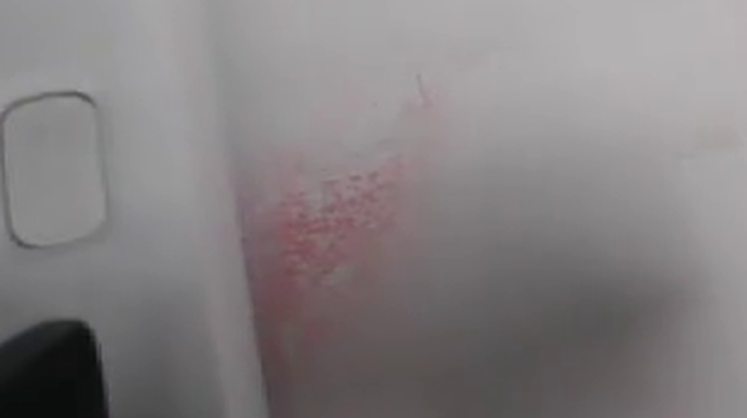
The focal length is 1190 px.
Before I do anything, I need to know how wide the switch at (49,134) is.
1.1 centimeters
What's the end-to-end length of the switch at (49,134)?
1.8 centimeters
